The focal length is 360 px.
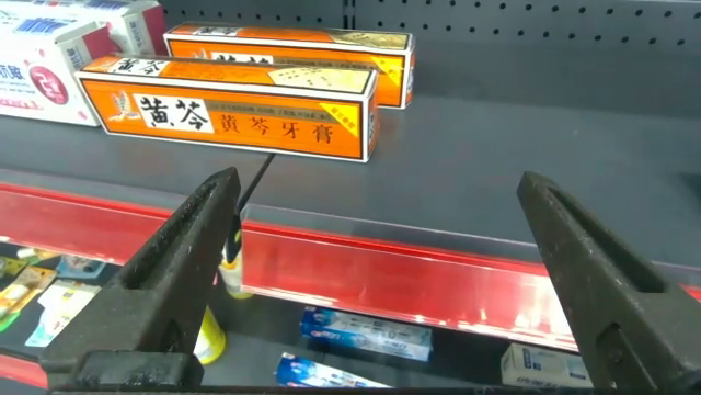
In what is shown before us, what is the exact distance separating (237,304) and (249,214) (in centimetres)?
47.4

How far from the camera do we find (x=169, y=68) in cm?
23.6

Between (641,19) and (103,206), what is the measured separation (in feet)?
1.599

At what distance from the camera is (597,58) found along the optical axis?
355 millimetres

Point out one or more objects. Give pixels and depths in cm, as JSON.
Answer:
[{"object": "orange boxes", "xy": [237, 111], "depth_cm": 23.1}]

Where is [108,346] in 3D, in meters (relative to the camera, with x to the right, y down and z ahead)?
(-0.043, 0.026, 0.065)

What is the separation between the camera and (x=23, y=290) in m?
0.618

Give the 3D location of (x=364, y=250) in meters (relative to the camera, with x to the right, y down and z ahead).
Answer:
(0.009, 0.025, 0.193)

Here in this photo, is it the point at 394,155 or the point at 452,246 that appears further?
the point at 394,155

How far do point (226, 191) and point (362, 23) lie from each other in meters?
0.361

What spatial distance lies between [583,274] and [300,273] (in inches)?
5.70

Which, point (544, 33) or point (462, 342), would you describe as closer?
point (544, 33)

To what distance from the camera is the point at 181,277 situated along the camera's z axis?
0.273 feet

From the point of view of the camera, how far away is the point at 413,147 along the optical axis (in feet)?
0.815

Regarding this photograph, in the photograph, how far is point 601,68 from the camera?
1.110ft

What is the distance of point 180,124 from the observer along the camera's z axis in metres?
0.247

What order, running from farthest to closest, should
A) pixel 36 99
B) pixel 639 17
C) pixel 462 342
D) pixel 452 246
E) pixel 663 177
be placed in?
1. pixel 462 342
2. pixel 639 17
3. pixel 36 99
4. pixel 663 177
5. pixel 452 246

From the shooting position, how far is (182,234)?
0.315ft
